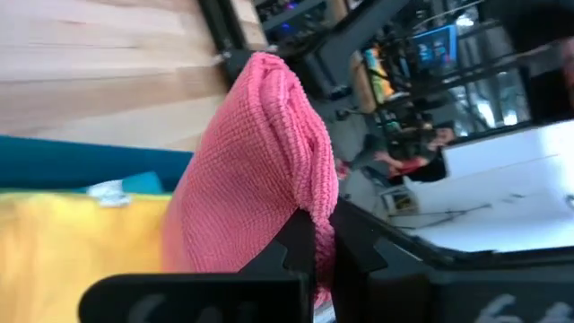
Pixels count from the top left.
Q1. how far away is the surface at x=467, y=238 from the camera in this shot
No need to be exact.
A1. 264 centimeters, roughly.

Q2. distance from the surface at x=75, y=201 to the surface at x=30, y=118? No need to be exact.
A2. Just about 10 centimeters.

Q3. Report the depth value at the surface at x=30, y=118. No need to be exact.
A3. Looks like 22 centimeters.

